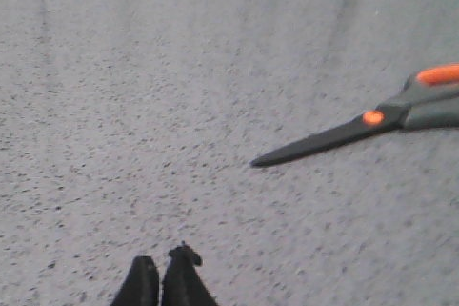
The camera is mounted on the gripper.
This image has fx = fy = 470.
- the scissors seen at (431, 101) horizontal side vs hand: Right.
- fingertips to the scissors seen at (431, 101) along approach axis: 17.0 centimeters.
